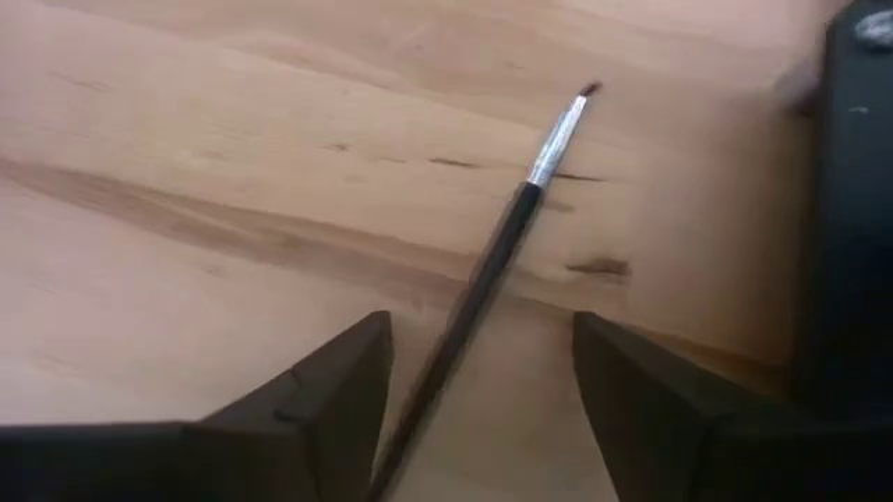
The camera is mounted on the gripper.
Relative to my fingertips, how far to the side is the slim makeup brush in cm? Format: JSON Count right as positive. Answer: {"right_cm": -0.1}
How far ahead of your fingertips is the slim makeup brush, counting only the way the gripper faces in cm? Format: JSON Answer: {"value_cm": 0.9}
